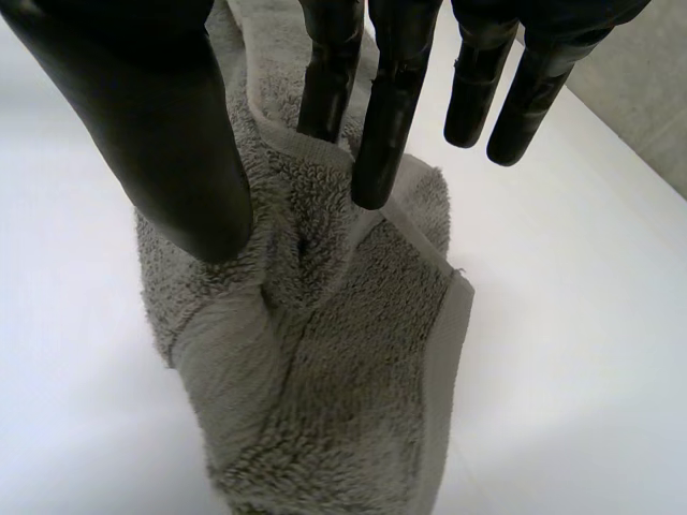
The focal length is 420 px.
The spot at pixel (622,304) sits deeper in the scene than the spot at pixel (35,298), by 4.9 in.
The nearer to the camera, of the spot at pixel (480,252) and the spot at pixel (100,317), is the spot at pixel (100,317).
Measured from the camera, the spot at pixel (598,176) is 19.9 in away.
